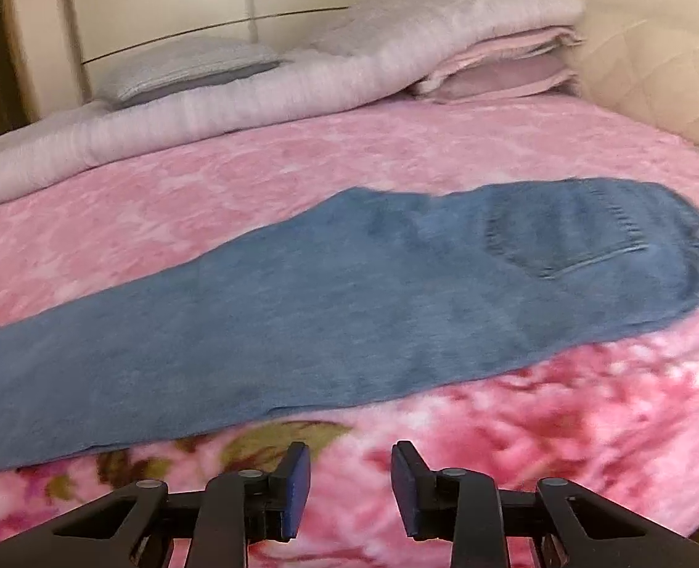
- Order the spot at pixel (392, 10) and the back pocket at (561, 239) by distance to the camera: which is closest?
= back pocket at (561, 239)
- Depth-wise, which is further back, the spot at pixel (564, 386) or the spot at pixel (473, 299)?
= spot at pixel (473, 299)
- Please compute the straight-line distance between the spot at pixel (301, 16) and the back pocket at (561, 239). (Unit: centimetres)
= 214.7
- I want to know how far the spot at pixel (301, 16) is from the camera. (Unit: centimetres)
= 201.2
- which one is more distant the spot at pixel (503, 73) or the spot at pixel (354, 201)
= spot at pixel (503, 73)
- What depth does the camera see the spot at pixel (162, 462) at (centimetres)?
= 24.1
